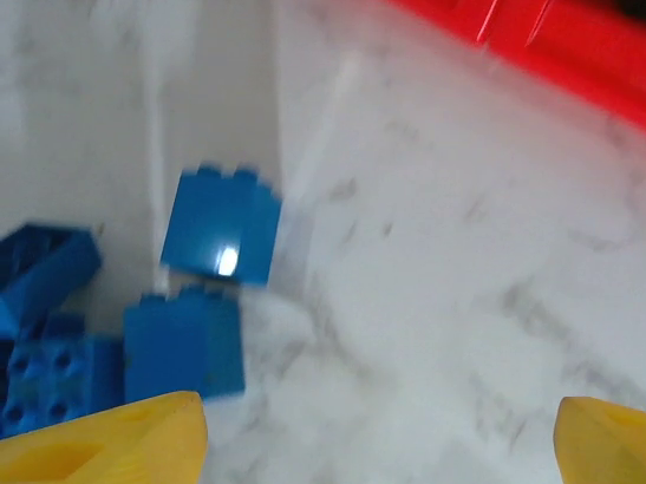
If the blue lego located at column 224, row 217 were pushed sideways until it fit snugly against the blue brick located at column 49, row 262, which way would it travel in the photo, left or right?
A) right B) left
B
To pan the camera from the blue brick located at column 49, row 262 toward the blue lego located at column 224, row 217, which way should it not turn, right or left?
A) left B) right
A
